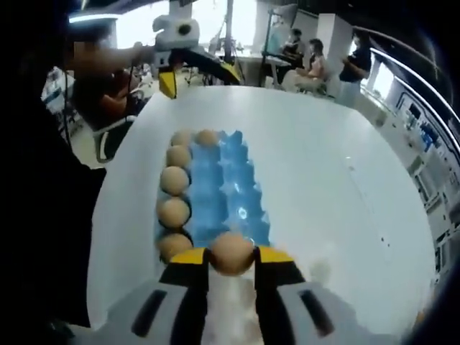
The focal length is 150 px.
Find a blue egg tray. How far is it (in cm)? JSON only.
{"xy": [223, 195], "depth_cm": 19.6}
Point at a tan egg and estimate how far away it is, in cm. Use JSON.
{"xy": [173, 211], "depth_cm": 16.4}
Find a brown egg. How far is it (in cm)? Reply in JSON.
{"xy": [232, 258], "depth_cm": 9.9}
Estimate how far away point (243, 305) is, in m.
0.116
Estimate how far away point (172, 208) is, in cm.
16.5
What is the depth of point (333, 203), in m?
0.234
